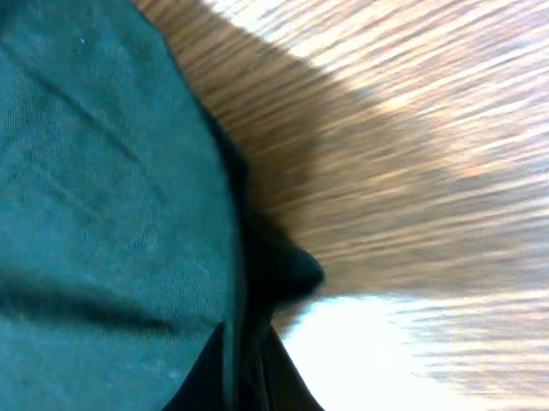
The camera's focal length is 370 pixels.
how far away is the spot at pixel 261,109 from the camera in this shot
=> Approx. 8.6 cm
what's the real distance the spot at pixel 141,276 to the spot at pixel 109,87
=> Approx. 5.6 cm
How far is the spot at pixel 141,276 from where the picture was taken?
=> Approx. 11.2 cm
